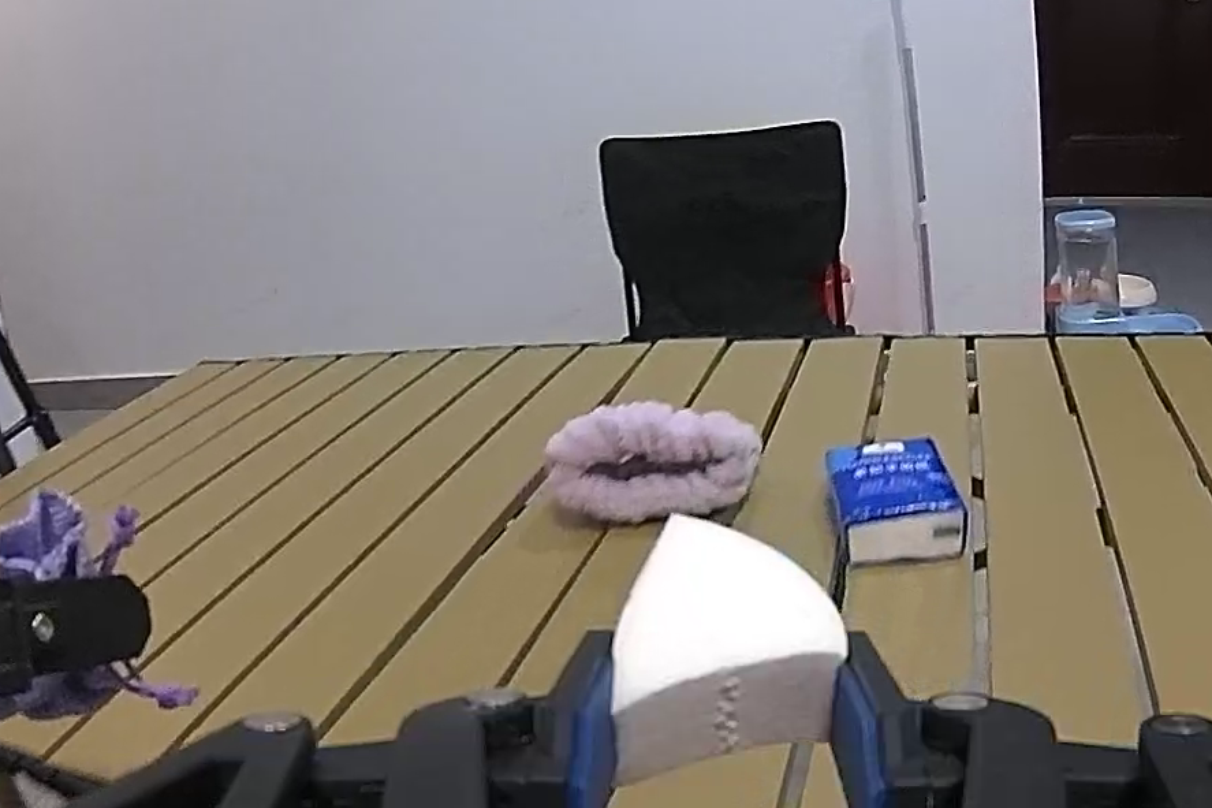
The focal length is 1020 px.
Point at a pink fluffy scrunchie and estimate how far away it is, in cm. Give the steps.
Pixel: (648, 461)
Edge pixels: (543, 464), (759, 464)
Apparent size = 759 - 543 = 216 px
Real size ≈ 10.6 cm
Distance = focal length × real size / apparent size = 1020 × 10.6 / 216 = 50.1 cm
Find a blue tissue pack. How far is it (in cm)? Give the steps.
Pixel: (892, 498)
Edge pixels: (829, 511), (962, 496)
Apparent size = √((962 - 829)² + (511 - 496)²) = 134 px
Real size ≈ 5.9 cm
Distance = focal length × real size / apparent size = 1020 × 5.9 / 134 = 44.9 cm
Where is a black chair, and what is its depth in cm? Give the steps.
Pixel: (723, 231)
Edge pixels: (612, 246), (845, 227)
Apparent size = √((845 - 612)² + (246 - 227)²) = 234 px
Real size ≈ 34.8 cm
Distance = focal length × real size / apparent size = 1020 × 34.8 / 234 = 151.7 cm
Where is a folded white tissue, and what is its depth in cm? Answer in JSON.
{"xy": [730, 654], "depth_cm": 13.1}
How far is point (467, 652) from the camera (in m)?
0.40
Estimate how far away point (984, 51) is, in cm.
173.6
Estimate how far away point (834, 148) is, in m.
1.41
